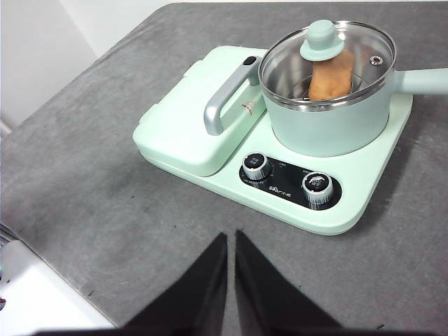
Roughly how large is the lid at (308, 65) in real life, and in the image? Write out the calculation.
Real span ≈ 15.3 cm
Endpoints: (260, 65), (394, 65)
Span in the image = 394 - 260 = 134 px
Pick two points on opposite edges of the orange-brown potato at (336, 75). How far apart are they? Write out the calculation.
Real span ≈ 4.4 cm
Endpoints: (313, 73), (350, 77)
Span in the image = sqrt((350 - 313)^2 + (77 - 73)^2) = 37 px
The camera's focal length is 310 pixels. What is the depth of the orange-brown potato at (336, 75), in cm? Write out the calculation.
Distance from the camera = focal length * real span / span in the image = 310 * 4.4 / 37 = 36.9 cm
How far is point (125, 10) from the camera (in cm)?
117.7
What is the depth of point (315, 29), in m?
0.350
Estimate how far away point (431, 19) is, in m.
0.592
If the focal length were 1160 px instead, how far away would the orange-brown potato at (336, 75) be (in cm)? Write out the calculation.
Distance from the camera = focal length * real span / span in the image = 1160 * 4.4 / 37 = 137.9 cm
